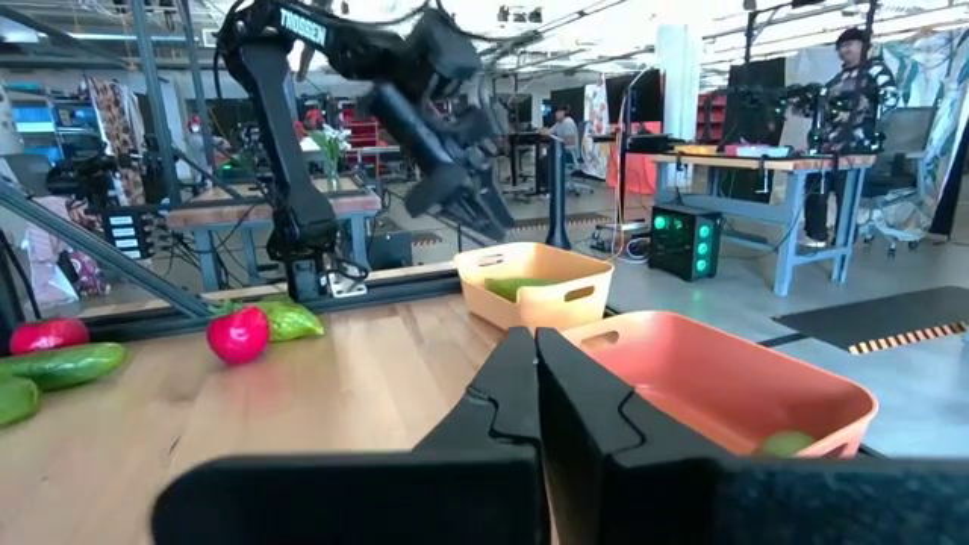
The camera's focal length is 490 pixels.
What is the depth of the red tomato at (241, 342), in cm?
56.8
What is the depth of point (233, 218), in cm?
194.1
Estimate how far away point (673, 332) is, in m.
0.450
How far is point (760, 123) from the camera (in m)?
3.507
